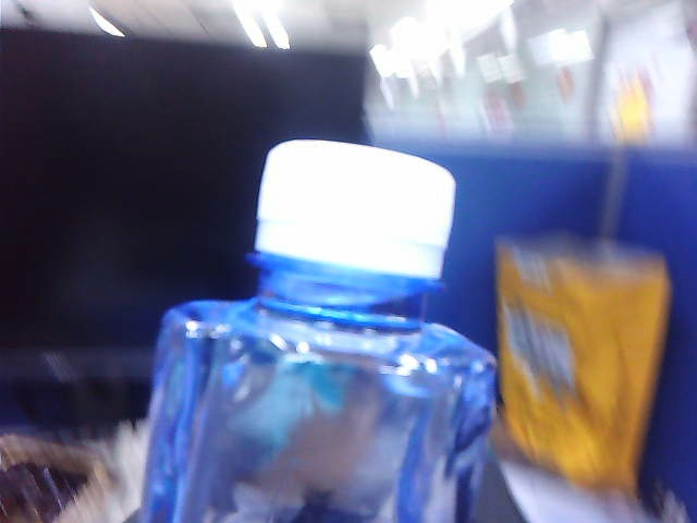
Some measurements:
Question: How far from the camera would you say the surface at (149, 123) is?
Answer: The camera is 47.9 centimeters from the surface at (149, 123).

Question: Say which is more distant from the camera: the surface at (567, 189) or the surface at (319, 126).
Answer: It would be the surface at (567, 189).

Question: Let me know the depth of the surface at (512, 37).
Answer: 264.4 centimeters or so.

Question: Q: distance between the surface at (497, 171) and the surface at (119, 137)?
Answer: I get 45.2 centimeters.

Question: Roughly how far is the surface at (319, 126) from the surface at (8, 96) in the actual scene?
Answer: Close to 28.8 centimeters.

Question: Q: distance between the surface at (512, 37) and the surface at (149, 123)?
Answer: Roughly 261.9 centimeters in a straight line.

Question: Depth reading at the surface at (8, 96)?
Answer: About 45.7 centimeters from the camera.

